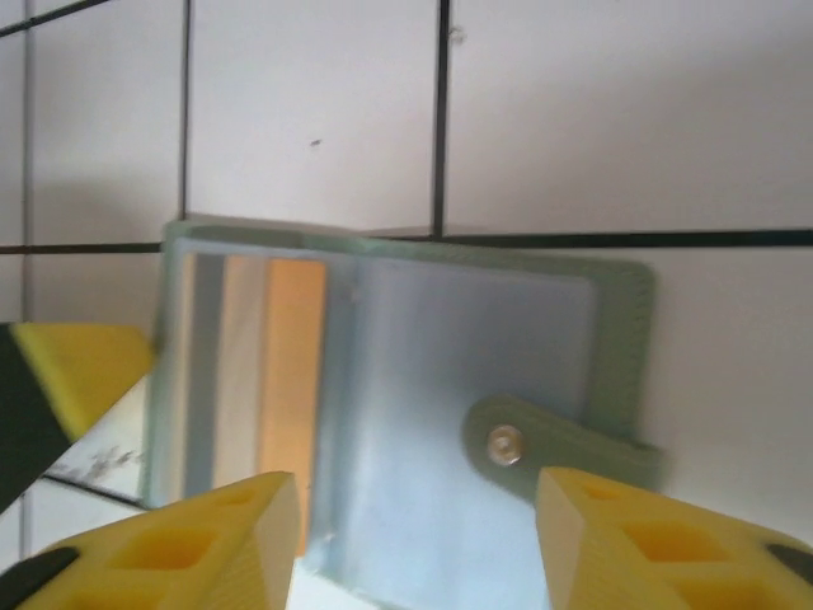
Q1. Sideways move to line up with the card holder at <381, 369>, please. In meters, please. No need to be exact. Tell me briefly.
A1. Estimate: 0.01 m to the left.

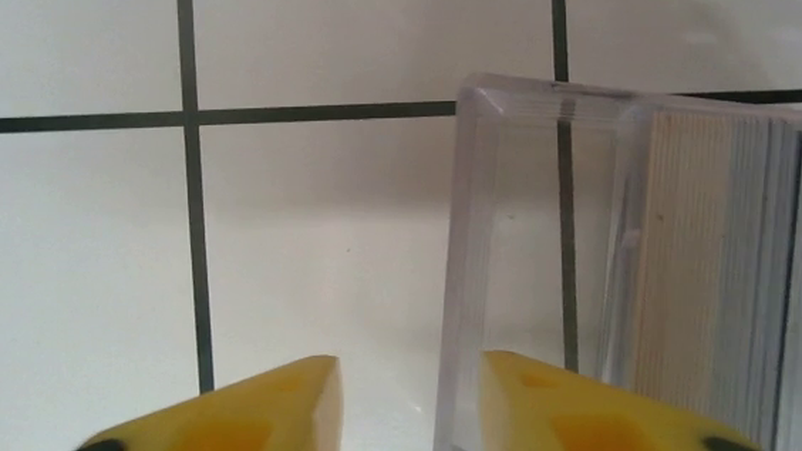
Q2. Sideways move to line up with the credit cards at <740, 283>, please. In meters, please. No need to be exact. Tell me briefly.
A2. Estimate: 0.10 m to the right.

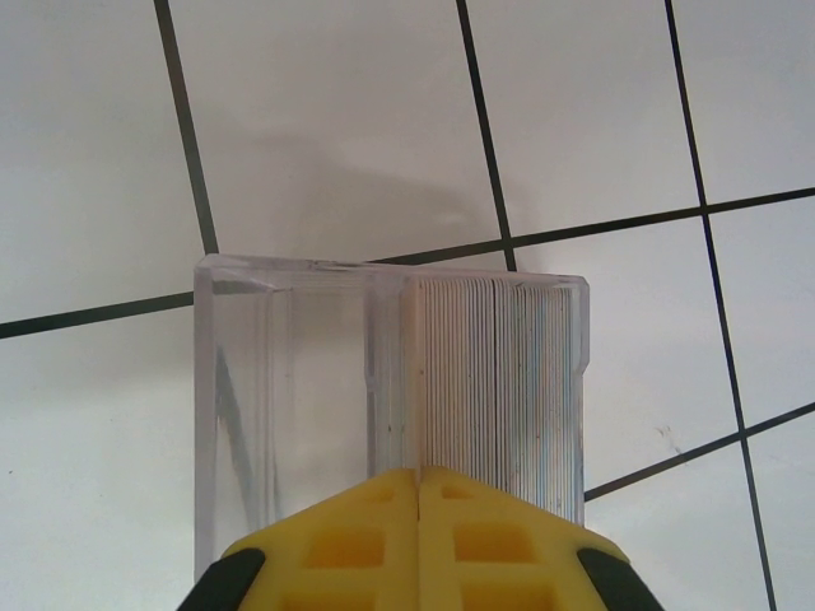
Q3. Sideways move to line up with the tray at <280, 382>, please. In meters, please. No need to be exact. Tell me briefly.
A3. Estimate: 0.04 m to the left.

